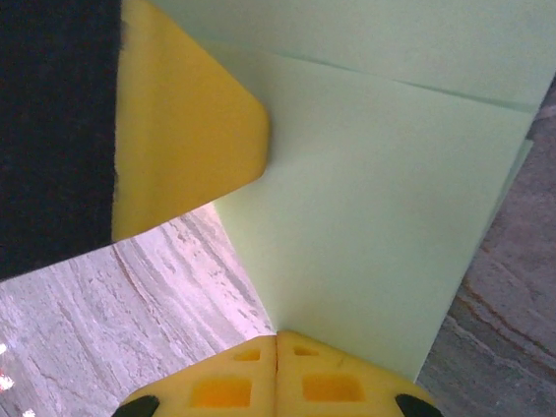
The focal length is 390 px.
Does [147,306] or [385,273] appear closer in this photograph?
[385,273]

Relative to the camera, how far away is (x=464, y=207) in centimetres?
6.8

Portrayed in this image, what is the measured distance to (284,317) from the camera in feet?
0.316

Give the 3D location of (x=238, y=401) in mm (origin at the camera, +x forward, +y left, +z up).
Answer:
(72, 7, -37)

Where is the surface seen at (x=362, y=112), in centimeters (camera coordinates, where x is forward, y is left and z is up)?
(7.3, -1.6, 1.8)

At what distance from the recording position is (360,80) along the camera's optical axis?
0.237 feet

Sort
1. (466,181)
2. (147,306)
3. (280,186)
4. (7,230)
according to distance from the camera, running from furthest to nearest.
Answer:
(147,306)
(280,186)
(466,181)
(7,230)

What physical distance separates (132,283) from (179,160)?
86 mm

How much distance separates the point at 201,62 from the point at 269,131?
0.025 meters

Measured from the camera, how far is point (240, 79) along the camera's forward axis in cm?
8.7

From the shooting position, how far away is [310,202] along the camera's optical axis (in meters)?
0.084

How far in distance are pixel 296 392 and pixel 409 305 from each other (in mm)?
30

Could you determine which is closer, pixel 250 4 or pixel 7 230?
pixel 7 230

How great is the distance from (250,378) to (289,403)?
0.037ft

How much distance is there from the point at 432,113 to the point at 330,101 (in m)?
0.020

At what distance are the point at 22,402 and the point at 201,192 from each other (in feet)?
0.801

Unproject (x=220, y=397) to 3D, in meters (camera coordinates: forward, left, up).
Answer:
(0.072, 0.011, -0.036)

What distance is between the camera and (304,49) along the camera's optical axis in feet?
0.254

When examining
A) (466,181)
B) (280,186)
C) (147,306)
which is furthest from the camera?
(147,306)

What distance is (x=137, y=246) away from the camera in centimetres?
12.5

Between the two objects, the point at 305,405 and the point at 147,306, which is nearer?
the point at 305,405

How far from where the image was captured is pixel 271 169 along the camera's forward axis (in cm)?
8.7

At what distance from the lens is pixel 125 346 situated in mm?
145
